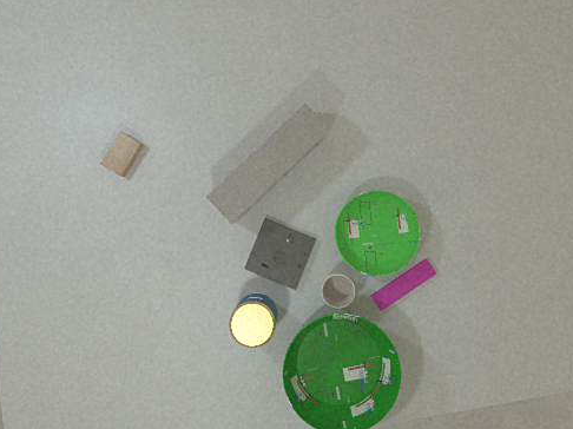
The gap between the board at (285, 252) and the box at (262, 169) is 0.029 meters.
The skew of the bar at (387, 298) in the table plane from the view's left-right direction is 33°.
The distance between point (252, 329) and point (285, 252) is 0.161 meters.
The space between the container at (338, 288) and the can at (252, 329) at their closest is 0.083 meters.
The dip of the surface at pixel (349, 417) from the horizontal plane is 71°.
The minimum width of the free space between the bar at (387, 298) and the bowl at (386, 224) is 0.024 meters.
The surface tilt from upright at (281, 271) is 89°.
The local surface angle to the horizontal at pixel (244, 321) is 0°.
